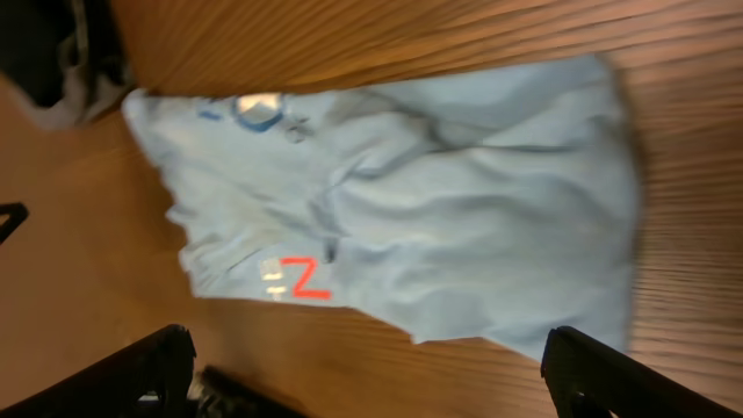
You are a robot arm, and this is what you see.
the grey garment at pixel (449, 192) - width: 16.4 cm
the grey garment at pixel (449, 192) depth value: 20.3 cm
